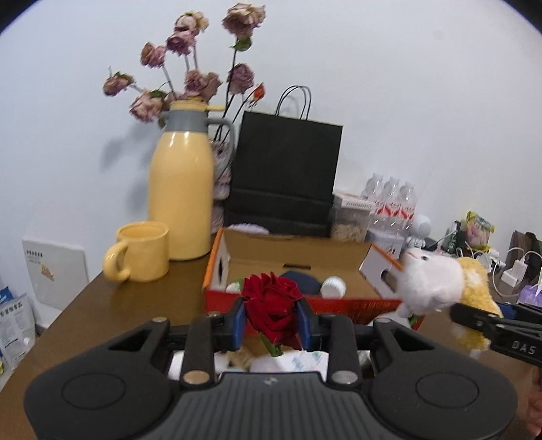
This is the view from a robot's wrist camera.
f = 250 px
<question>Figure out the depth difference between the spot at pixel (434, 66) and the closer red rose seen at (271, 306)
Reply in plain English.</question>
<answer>My estimate is 43.5 centimeters.</answer>
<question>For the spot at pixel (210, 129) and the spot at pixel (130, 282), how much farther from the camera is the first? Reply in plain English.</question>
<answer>Just about 20.9 centimeters.</answer>
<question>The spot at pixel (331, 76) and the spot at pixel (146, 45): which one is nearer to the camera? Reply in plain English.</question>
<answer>Closer: the spot at pixel (146, 45)</answer>
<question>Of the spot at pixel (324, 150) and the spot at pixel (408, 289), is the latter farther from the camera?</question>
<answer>No.</answer>
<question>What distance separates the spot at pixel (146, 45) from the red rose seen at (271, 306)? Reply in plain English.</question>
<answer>roughly 61.4 centimeters</answer>
